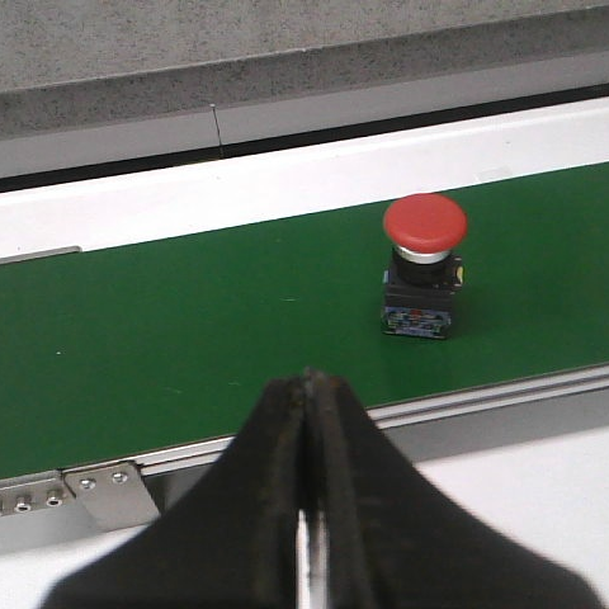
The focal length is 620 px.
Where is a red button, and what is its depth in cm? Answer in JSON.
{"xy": [424, 222], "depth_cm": 29.4}
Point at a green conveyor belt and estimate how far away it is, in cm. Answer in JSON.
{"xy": [105, 354], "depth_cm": 34.4}
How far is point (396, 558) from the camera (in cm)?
6.3
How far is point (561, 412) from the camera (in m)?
0.376
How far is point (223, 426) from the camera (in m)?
0.309
